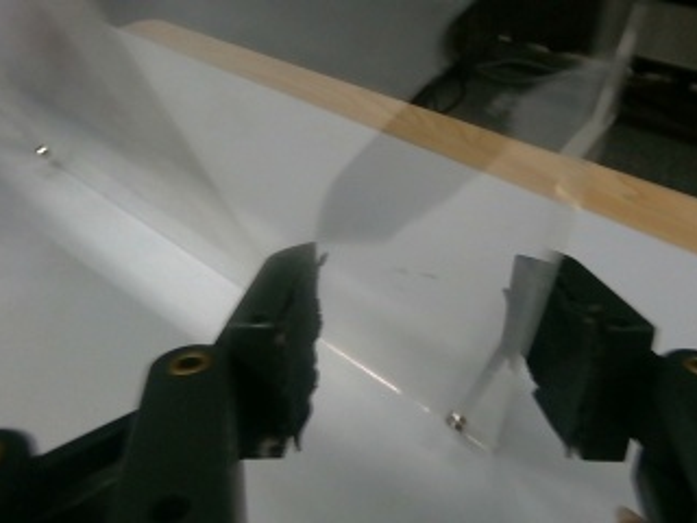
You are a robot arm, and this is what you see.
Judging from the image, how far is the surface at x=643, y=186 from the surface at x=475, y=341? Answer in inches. 8.3
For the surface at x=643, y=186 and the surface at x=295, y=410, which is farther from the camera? surface at x=643, y=186
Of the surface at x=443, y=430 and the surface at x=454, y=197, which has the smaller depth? surface at x=443, y=430
